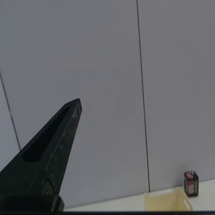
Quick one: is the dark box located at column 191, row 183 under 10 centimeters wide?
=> Yes
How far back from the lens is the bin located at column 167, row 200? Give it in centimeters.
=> 55.9 centimeters or so.
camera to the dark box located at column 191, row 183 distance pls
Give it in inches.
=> The camera is 25.8 inches from the dark box located at column 191, row 183.
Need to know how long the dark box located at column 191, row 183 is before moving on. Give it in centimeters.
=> Around 8.8 centimeters, longest side.
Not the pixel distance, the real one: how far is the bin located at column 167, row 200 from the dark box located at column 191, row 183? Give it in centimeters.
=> About 13.9 centimeters, straight-line.
